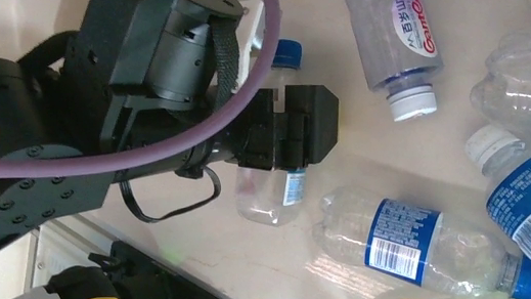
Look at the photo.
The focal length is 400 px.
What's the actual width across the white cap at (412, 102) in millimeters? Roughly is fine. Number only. 20
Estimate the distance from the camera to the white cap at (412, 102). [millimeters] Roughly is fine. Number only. 287
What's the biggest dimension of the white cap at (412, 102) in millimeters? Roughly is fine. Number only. 30
